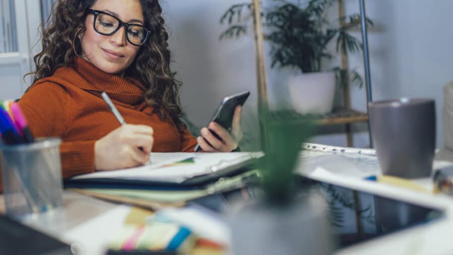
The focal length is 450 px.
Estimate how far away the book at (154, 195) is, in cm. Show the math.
Edge pixels: (72, 190), (258, 172)
True size ≈ 24.3 cm
Size in pixels = √((258 - 72)² + (190 - 172)²) = 187 px
Depth = focal length · true size / size in pixels = 450 · 24.3 / 187 = 58.5 cm
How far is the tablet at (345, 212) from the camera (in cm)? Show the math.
Edge pixels: (189, 202), (442, 215)
True size ≈ 26.4 cm
Size in pixels = √((442 - 189)² + (215 - 202)²) = 253 px
Depth = focal length · true size / size in pixels = 450 · 26.4 / 253 = 47.0 cm
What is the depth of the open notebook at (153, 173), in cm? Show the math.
Edge pixels: (77, 175), (245, 172)
True size ≈ 25.4 cm
Size in pixels = √((245 - 77)² + (175 - 172)²) = 168 px
Depth = focal length · true size / size in pixels = 450 · 25.4 / 168 = 68.0 cm
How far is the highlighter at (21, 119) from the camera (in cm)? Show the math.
Edge pixels: (10, 101), (29, 143)
True size ≈ 5.7 cm
Size in pixels = √((29 - 10)² + (143 - 101)²) = 46 px
Depth = focal length · true size / size in pixels = 450 · 5.7 / 46 = 55.8 cm
